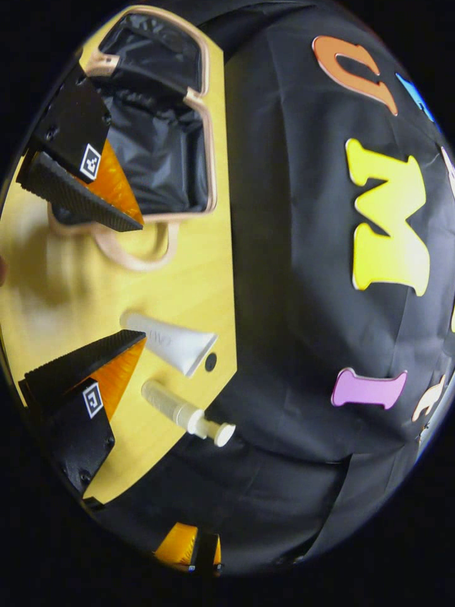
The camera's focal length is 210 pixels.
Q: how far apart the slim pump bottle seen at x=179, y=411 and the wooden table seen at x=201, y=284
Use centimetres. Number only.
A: 25.4
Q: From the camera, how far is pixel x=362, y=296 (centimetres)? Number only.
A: 36.1
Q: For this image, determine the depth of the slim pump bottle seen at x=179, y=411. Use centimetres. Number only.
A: 26.8
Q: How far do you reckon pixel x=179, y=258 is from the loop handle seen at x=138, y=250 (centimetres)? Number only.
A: 9.5
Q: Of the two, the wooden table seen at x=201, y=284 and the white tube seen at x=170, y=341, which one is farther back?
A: wooden table
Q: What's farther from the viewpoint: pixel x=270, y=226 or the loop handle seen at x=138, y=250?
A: pixel x=270, y=226
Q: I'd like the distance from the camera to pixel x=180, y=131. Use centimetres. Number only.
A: 25.1
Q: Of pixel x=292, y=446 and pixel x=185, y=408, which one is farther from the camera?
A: pixel x=292, y=446
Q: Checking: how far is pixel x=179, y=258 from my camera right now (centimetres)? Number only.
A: 34.4
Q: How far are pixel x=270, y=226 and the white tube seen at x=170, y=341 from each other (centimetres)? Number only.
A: 36.0
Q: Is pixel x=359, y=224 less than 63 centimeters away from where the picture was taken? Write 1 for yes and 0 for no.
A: 1
